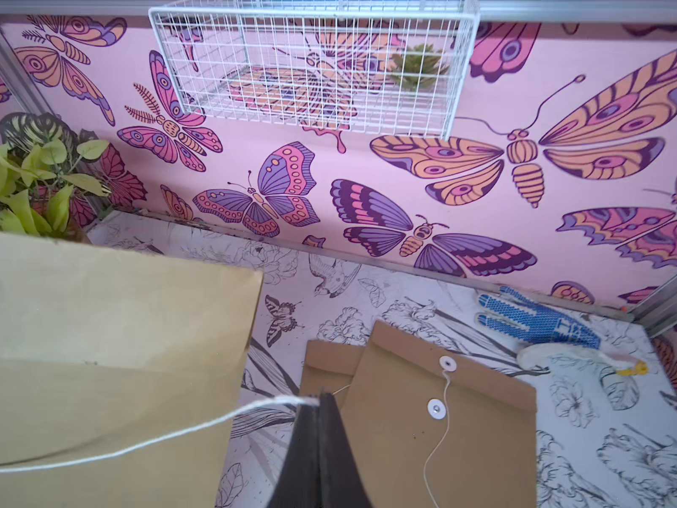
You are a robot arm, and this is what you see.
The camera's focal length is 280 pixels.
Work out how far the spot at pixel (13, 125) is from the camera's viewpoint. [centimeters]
It's roughly 39.9 cm from the lens.
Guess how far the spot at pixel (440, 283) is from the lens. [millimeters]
Close to 560 mm.
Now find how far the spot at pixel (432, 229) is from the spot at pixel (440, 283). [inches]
Looks like 3.9 in.
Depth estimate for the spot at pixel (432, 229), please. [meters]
0.535 m from the camera.
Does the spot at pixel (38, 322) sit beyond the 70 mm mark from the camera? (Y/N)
Y.
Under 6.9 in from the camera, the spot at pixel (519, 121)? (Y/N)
N.
